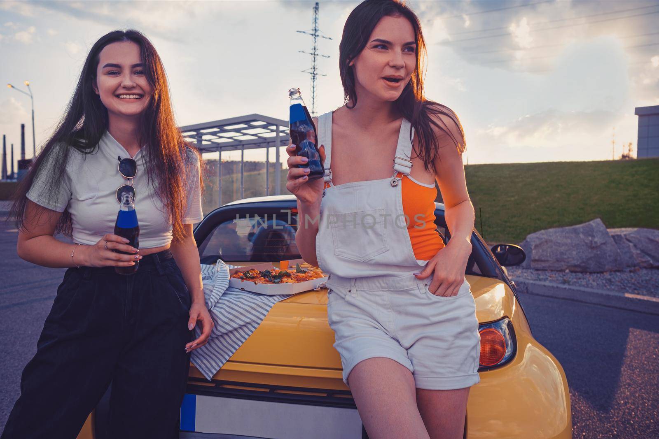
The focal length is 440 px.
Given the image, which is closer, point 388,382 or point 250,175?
point 388,382

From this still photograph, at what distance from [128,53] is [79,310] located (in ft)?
3.26

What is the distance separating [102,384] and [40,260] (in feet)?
1.67

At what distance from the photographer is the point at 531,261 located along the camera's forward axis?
8.97 metres

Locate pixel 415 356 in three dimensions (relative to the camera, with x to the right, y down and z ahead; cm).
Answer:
(28, 45, 145)

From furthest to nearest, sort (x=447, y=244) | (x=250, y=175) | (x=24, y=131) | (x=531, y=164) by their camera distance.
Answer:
(x=24, y=131) > (x=531, y=164) > (x=250, y=175) > (x=447, y=244)

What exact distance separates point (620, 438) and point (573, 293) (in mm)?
4498

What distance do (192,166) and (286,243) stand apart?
1119mm

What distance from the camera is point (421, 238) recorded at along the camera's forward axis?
161 centimetres

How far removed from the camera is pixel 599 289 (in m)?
6.79

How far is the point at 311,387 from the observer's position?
169 centimetres

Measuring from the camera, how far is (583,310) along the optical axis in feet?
20.0

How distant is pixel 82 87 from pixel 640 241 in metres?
10.2

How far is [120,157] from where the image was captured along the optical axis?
1688mm

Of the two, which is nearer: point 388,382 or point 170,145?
point 388,382

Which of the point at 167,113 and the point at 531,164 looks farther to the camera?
the point at 531,164

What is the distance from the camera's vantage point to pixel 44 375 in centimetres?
147

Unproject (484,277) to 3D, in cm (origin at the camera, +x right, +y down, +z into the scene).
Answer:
(87, 33, 248)

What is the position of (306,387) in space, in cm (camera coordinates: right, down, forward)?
(-9, 65, 169)

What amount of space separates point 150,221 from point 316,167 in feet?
2.25

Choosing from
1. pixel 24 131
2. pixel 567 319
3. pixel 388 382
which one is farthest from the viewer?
pixel 24 131

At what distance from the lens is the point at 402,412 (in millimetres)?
1286

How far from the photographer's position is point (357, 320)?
151 cm
